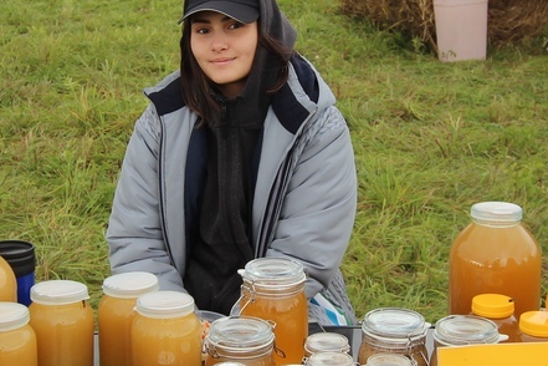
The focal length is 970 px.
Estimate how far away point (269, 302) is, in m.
1.935
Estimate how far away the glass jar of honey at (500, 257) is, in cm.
205.1
